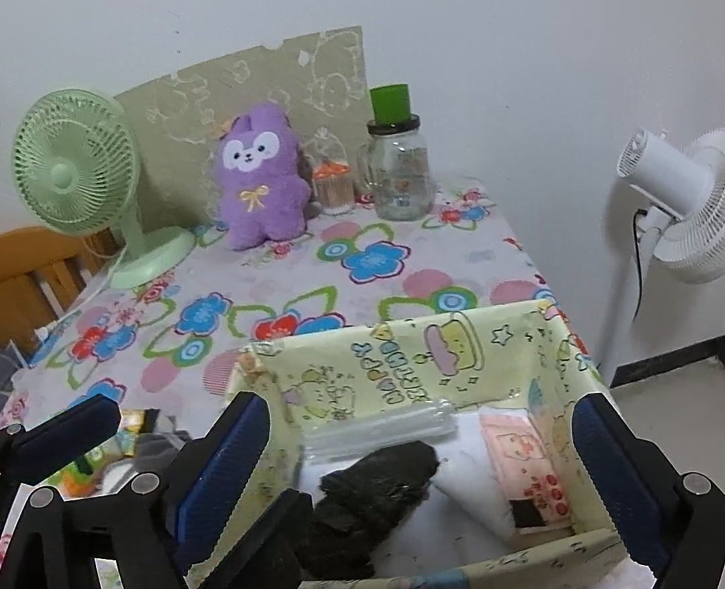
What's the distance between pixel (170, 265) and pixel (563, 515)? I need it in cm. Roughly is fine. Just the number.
61
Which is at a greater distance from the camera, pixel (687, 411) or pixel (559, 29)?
pixel (687, 411)
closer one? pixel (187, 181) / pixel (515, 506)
pixel (515, 506)
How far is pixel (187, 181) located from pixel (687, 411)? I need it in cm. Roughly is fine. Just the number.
141
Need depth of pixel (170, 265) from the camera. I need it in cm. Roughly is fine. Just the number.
60
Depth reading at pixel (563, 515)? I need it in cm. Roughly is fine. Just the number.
19
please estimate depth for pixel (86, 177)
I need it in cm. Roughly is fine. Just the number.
44
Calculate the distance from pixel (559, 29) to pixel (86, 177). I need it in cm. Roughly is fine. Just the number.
75
